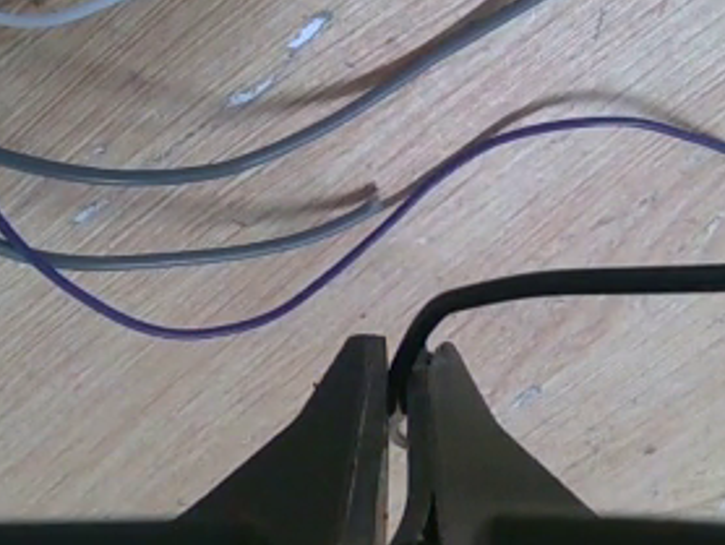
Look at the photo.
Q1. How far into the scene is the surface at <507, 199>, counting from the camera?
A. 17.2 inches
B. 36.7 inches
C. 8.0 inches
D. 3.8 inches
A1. C

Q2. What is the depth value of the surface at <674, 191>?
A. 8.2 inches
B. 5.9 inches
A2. A

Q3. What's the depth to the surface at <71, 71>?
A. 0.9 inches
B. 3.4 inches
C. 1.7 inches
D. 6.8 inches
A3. D

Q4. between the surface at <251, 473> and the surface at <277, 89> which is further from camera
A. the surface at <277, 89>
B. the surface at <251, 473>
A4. A

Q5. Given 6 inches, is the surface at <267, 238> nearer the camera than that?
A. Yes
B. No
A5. B

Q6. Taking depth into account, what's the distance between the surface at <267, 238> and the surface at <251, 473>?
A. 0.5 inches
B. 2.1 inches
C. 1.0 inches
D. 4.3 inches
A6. D

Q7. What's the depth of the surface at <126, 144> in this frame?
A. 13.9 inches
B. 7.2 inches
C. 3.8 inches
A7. B

